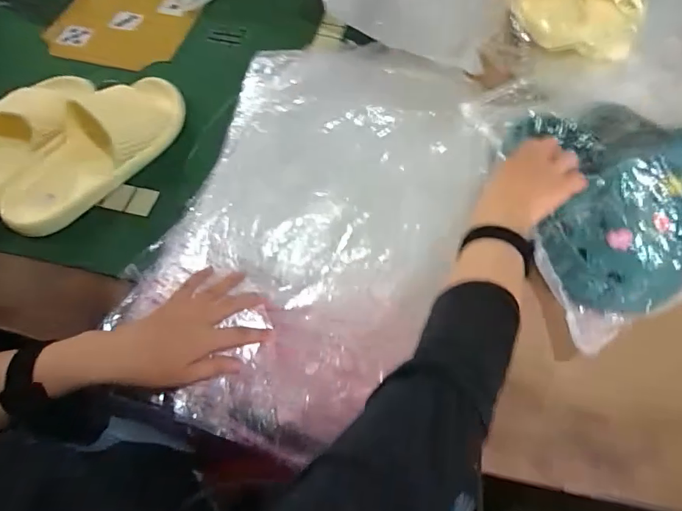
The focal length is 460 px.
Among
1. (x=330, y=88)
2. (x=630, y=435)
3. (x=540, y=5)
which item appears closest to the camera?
(x=630, y=435)

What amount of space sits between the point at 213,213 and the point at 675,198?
0.498 meters

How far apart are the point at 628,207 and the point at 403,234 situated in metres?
0.240

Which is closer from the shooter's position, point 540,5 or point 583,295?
point 583,295

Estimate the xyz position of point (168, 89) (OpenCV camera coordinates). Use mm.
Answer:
(-236, -229, 642)

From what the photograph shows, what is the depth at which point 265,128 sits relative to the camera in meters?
0.571

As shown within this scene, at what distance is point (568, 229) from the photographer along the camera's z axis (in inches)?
20.01

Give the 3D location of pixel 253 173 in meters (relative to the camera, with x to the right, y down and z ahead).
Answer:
(-0.103, -0.097, 0.551)

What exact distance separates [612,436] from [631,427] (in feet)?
0.080

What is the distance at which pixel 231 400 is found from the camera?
482 mm

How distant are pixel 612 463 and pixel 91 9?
3.132 feet

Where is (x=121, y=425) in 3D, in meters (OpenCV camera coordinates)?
(-0.211, 0.164, 0.458)

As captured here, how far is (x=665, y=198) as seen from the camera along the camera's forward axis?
0.476 metres

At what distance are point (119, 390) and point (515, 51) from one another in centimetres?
68.2

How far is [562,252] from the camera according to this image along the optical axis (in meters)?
0.512

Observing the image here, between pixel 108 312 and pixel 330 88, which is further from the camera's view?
pixel 330 88

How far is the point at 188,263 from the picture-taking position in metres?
0.505

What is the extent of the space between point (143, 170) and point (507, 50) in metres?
0.545

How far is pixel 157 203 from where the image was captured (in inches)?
22.59

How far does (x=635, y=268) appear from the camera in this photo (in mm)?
478

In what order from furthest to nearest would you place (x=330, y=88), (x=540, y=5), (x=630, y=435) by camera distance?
(x=540, y=5) > (x=330, y=88) > (x=630, y=435)

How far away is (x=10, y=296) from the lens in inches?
20.10
